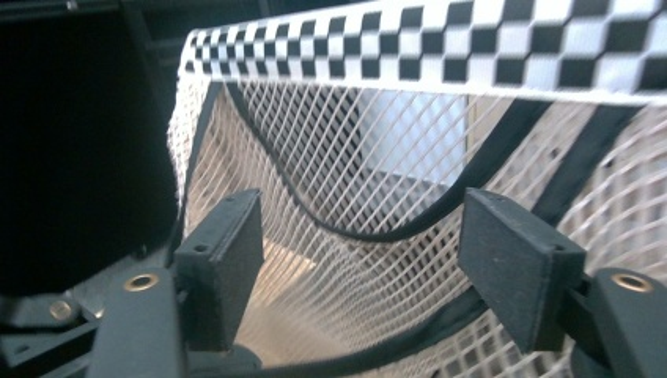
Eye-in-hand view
* **3D distance between the spot at (x=254, y=35) and the spot at (x=578, y=287):** 15.6cm
* **the spot at (x=562, y=259) depth value:** 6.3cm
* **the spot at (x=239, y=134)/the spot at (x=327, y=27) farther from lens:** The spot at (x=239, y=134)
* **depth at the spot at (x=197, y=128):** 20.2cm
